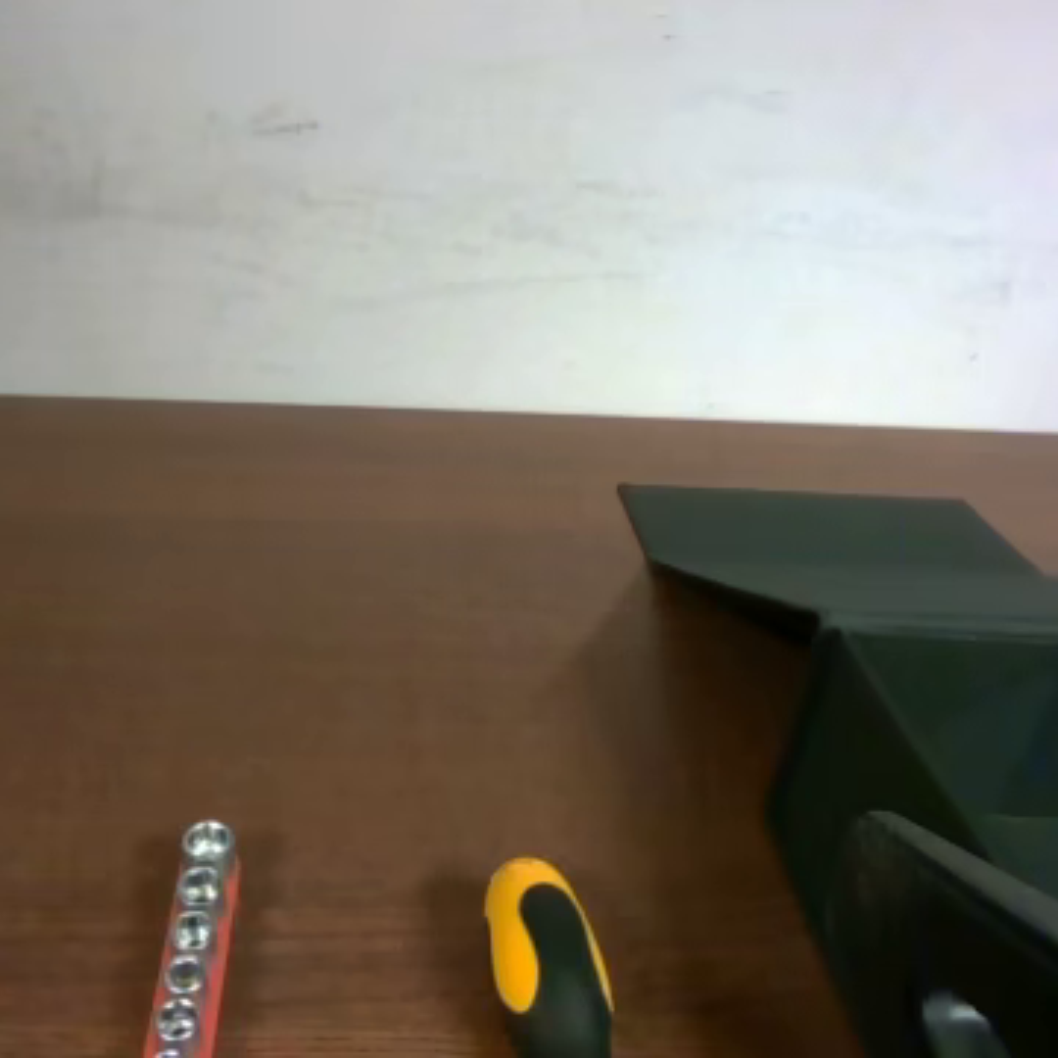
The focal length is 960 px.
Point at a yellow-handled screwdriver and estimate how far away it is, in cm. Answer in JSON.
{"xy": [548, 959], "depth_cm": 24.5}
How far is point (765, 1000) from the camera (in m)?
0.27
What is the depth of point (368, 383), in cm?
62.6
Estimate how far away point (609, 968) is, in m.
0.28
